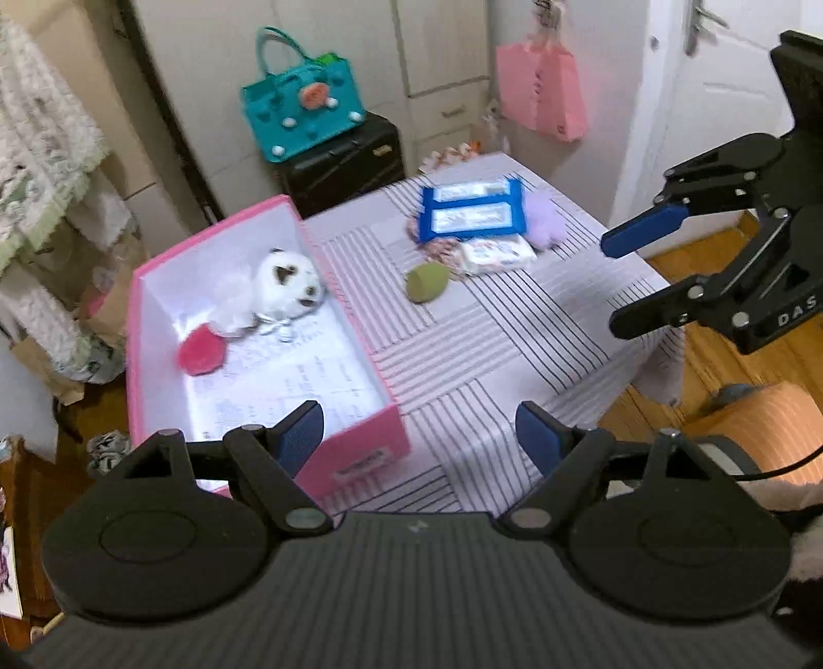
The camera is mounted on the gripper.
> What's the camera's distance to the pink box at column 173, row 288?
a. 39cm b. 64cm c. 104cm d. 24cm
a. 39cm
